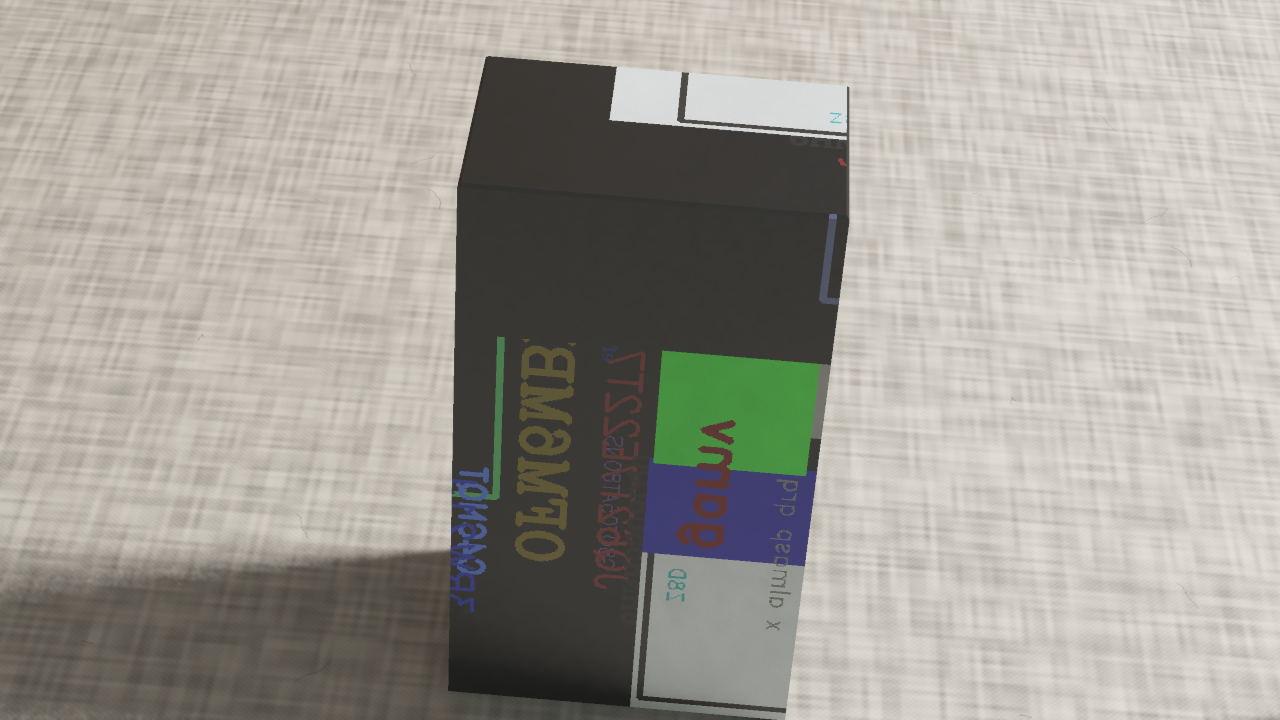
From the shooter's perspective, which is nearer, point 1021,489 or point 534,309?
point 534,309

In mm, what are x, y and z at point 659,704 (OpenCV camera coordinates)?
(5, 92, 694)

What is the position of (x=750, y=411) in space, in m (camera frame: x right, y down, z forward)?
(0.027, 0.013, 0.631)

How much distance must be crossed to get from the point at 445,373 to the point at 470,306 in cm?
19.1

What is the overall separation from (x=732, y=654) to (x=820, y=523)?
90 mm

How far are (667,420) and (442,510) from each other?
0.140 m

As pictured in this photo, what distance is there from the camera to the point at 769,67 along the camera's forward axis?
966 millimetres

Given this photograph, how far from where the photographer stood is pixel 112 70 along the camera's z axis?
93.7 centimetres

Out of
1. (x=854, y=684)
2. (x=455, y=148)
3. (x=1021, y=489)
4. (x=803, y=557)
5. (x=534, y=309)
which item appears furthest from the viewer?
(x=455, y=148)

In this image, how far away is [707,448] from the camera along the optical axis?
2.097 feet

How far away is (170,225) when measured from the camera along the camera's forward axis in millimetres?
862

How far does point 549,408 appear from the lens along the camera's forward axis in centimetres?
63.5

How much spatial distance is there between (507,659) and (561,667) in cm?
1.5

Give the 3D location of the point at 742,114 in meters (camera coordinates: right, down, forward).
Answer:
(0.025, -0.060, 0.628)

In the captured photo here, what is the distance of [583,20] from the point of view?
0.985m

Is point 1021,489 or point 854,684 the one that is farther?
point 1021,489

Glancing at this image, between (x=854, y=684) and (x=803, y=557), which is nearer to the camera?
(x=803, y=557)

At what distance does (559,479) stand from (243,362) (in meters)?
0.190

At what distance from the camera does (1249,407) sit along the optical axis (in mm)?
817

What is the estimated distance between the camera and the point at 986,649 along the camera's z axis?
0.722 metres

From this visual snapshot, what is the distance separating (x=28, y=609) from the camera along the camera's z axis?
713 millimetres

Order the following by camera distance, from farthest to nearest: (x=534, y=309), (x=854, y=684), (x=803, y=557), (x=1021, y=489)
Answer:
1. (x=1021, y=489)
2. (x=854, y=684)
3. (x=803, y=557)
4. (x=534, y=309)

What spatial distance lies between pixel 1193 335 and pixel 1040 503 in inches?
4.24
